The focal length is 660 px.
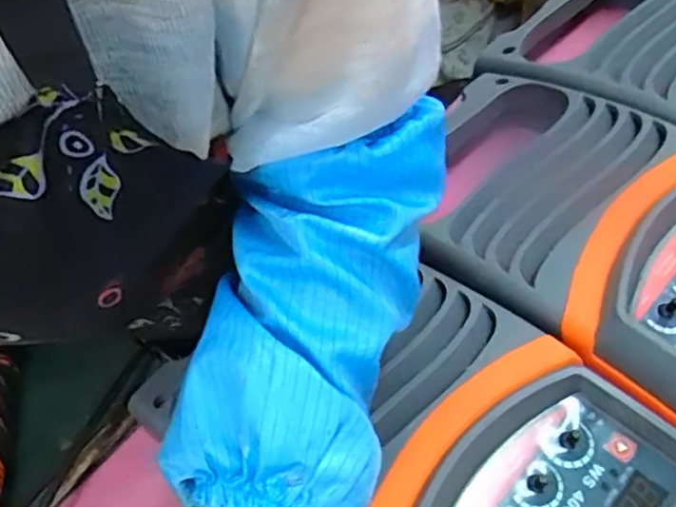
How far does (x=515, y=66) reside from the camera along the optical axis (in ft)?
1.882

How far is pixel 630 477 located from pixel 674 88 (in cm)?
30.3

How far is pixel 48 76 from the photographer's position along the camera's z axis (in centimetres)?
19.4

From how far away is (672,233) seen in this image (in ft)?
1.409

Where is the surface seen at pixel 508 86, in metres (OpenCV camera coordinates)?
(0.140, -0.133, 0.553)

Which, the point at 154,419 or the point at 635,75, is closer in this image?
the point at 154,419

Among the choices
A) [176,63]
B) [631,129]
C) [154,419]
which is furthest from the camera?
[631,129]

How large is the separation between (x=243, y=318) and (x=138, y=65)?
12.1 centimetres

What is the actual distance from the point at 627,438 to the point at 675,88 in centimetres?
28.3

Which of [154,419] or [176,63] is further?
[154,419]

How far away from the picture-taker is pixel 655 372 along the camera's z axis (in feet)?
1.248

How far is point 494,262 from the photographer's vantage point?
1.408 feet

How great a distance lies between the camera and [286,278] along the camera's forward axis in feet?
0.993

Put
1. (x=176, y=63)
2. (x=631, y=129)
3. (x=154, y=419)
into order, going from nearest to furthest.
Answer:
(x=176, y=63) → (x=154, y=419) → (x=631, y=129)

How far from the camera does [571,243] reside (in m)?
0.420

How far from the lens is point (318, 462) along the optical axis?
10.88 inches

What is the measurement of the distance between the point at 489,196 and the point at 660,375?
0.165 m

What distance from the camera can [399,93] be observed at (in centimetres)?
27.9

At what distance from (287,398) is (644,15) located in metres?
0.478

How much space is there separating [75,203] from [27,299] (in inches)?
2.42

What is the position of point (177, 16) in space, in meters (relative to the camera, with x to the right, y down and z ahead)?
(-0.049, -0.071, 0.211)

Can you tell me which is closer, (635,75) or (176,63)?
(176,63)

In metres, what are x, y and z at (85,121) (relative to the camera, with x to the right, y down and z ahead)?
(-0.077, -0.039, 0.208)
